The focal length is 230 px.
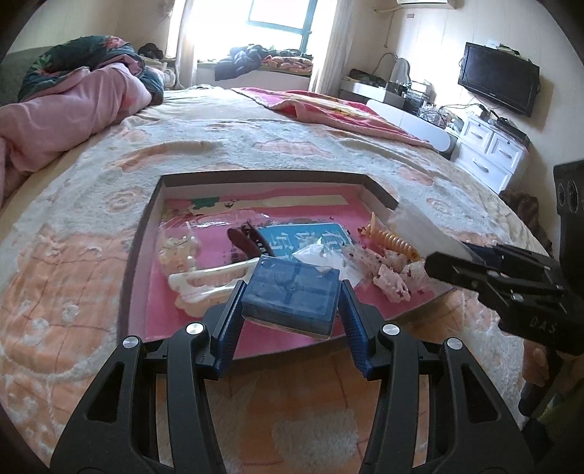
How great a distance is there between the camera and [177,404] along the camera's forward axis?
0.041 meters

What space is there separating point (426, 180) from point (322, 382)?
0.529 m

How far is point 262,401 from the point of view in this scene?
4.53 inches

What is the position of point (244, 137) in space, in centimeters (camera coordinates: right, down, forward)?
(-10.7, -21.8, 47.9)

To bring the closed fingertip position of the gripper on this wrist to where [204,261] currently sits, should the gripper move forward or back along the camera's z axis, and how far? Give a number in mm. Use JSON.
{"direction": "forward", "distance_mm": 69}

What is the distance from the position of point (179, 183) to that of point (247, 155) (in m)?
0.184

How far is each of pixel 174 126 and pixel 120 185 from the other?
0.313 meters

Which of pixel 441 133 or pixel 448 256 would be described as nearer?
pixel 448 256

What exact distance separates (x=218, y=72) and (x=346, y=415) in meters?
2.847

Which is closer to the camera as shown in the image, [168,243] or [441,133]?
[168,243]

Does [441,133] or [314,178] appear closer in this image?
[314,178]

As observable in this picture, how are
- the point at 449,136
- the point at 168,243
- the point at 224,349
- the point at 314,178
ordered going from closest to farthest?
1. the point at 224,349
2. the point at 168,243
3. the point at 314,178
4. the point at 449,136

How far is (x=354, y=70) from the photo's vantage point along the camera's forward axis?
2353 mm

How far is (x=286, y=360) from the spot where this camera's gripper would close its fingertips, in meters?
0.058

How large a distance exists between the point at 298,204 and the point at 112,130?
603mm

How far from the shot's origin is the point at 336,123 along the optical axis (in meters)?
0.683

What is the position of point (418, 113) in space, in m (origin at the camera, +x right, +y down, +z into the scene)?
(1.283, -1.197, 1.778)

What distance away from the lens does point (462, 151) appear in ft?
4.148

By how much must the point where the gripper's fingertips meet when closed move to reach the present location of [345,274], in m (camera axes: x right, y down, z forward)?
(0.049, 0.003, 0.066)

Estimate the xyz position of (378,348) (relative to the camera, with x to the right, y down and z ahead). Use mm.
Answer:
(32, 42, 69)

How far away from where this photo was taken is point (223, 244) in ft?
0.727

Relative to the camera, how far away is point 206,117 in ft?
1.983

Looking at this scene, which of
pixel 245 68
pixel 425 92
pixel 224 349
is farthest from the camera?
pixel 245 68

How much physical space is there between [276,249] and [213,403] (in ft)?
0.509

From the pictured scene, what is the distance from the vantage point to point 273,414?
10.8 centimetres

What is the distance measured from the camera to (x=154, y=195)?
213 millimetres

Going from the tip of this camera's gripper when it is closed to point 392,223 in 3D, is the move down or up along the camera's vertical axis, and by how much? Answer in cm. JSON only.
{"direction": "up", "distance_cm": 4.1}
